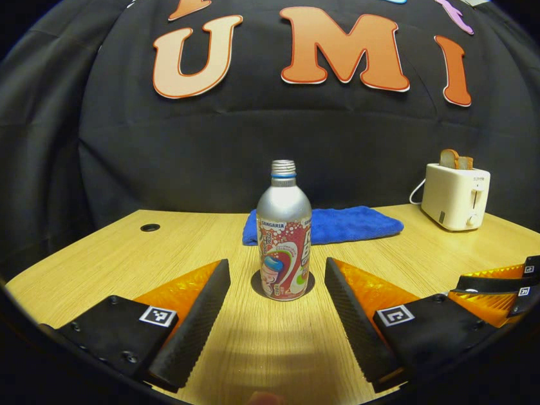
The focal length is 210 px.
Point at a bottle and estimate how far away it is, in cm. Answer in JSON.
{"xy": [282, 209], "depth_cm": 18.8}
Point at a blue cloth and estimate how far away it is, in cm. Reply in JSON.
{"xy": [357, 223], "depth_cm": 39.7}
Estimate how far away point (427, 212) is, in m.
0.45
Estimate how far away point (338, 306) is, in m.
0.10
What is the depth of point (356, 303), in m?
0.08
